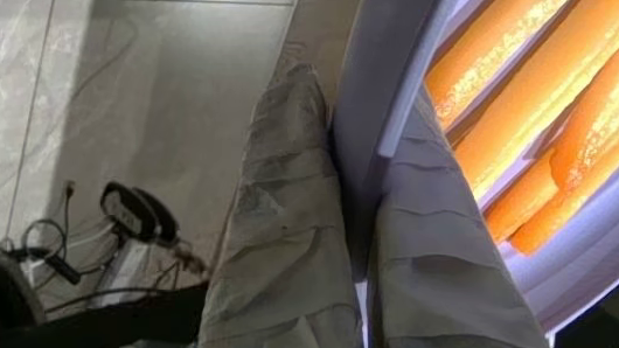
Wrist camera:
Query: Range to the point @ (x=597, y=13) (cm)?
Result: 16.0 centimeters.
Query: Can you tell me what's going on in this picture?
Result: Two grey, ridged gripper fingers are on either side of a pale panel edge, with a brightly lit area of long orange objects on the right and a tiled floor with cables on the left.
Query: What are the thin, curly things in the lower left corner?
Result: They look like cables or wires.
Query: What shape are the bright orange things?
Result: They are long and rounded, like thick sticks or tubes.
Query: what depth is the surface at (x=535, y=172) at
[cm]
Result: 19.3 centimeters.
